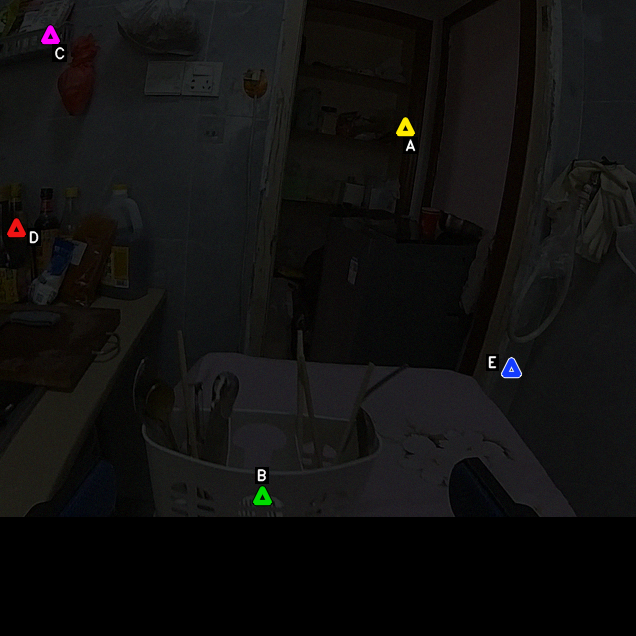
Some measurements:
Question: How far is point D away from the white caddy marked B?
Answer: Approx. 826 millimeters

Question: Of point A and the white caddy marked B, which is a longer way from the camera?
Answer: Point A

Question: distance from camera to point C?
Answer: Approx. 642 millimeters

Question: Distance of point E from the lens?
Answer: Approx. 1117 millimeters

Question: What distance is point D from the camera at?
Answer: Approx. 720 millimeters

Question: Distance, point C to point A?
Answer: Approx. 1876 millimeters

